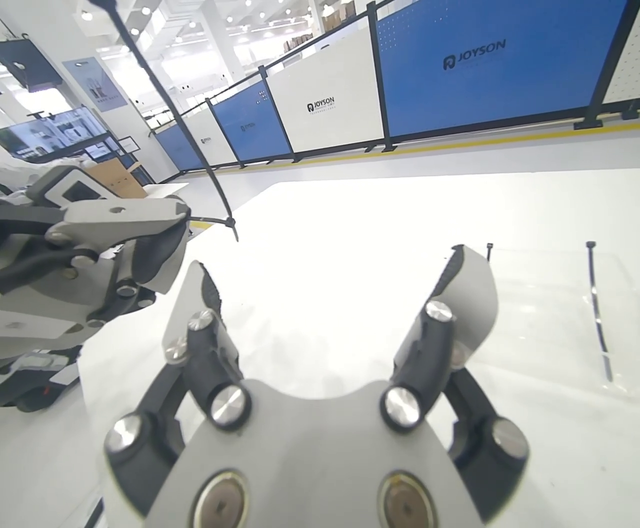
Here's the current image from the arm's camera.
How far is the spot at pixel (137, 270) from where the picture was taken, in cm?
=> That's 11.8 cm.
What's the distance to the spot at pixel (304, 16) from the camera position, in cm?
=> About 404.6 cm.
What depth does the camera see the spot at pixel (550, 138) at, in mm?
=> It's 1557 mm away.
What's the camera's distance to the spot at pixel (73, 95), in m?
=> The depth is 3.472 m.
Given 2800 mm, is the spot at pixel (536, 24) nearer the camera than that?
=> yep
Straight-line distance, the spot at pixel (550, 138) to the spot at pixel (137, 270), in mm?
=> ~2335 mm
